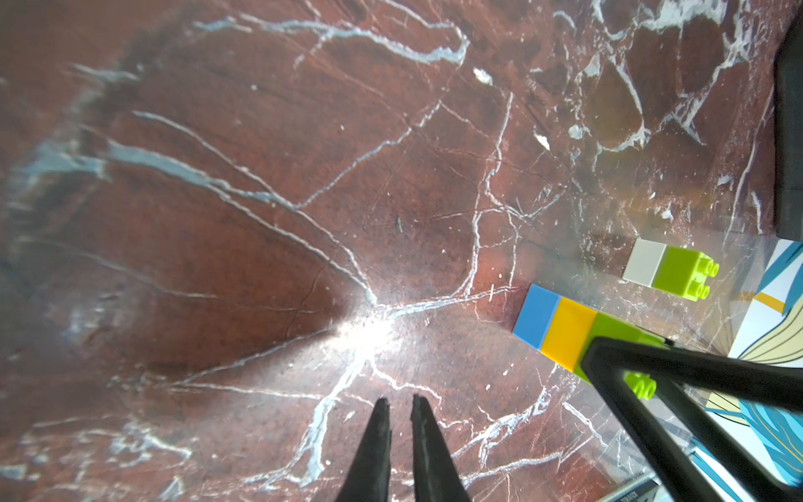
Question: is the yellow brick @ (x=573, y=319) on the gripper's right side
Answer in JSON.
Answer: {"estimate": true}

Question: Tell me the sideways offset of the blue brick @ (x=539, y=307) relative to the end effector. Measure in cm. Answer in JSON. Count left as positive.
Answer: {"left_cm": -8.1}

Question: Along the gripper's axis, how far is the yellow brick @ (x=573, y=319) ahead of the jaws? Measure in cm. Answer in JSON.
Answer: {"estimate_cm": 5.6}

Question: How far does the hand need to go straight ahead to be even with the blue brick @ (x=539, y=307)? Measure in cm. Answer in JSON.
Answer: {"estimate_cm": 6.9}

